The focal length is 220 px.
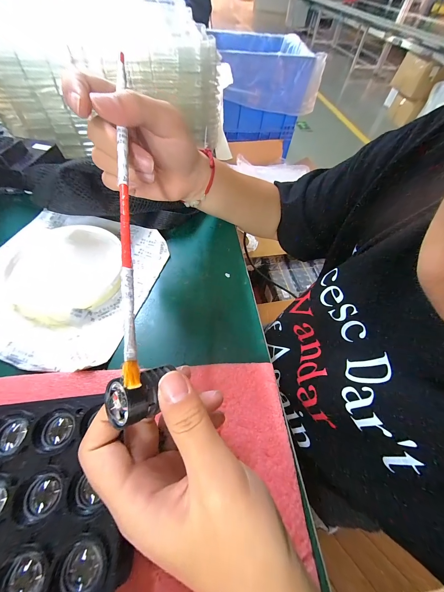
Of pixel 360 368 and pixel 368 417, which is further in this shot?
pixel 360 368

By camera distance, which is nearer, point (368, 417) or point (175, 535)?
point (175, 535)

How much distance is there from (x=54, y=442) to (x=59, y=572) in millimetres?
59

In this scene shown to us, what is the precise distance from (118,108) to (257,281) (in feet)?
2.648

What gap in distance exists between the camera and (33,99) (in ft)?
1.020

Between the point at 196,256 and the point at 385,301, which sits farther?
the point at 196,256

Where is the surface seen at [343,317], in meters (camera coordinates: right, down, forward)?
(0.139, 0.025, 0.254)

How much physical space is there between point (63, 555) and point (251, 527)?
0.323ft

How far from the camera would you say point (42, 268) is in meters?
0.252

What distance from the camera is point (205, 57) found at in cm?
31.8

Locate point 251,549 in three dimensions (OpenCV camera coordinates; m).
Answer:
(0.013, 0.106, 0.093)

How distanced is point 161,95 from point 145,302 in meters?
0.329

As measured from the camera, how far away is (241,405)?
19.0 centimetres

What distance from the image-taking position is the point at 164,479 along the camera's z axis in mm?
113

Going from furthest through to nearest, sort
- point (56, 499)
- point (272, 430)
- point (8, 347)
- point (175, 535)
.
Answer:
1. point (8, 347)
2. point (272, 430)
3. point (56, 499)
4. point (175, 535)

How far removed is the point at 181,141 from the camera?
18.0 centimetres

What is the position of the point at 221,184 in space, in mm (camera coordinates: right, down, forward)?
(-1, -128, 255)

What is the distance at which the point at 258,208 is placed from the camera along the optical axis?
0.311 meters

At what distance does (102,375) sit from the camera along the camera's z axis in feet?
0.636

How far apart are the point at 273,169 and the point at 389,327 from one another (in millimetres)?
1144

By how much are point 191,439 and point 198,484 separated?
0.017 m

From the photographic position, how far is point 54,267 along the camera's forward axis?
255mm

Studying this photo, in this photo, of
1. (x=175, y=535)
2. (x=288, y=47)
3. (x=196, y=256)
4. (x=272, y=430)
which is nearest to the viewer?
(x=175, y=535)
